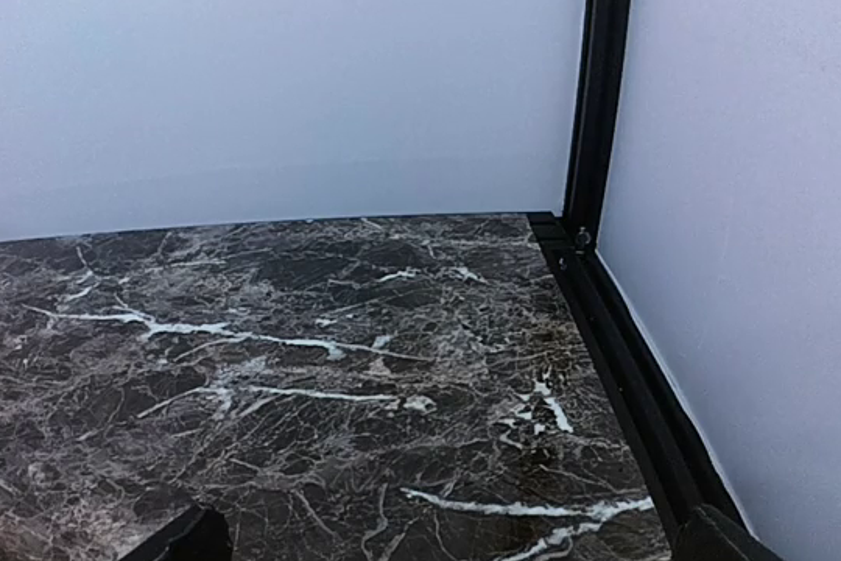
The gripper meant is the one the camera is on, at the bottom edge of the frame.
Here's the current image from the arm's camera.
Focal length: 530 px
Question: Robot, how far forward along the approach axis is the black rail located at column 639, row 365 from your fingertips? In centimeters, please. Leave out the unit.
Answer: 23.5

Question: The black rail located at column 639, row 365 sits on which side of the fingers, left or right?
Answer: right

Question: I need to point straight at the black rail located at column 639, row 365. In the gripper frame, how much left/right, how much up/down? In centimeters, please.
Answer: 13.1 to the right, 12.7 down

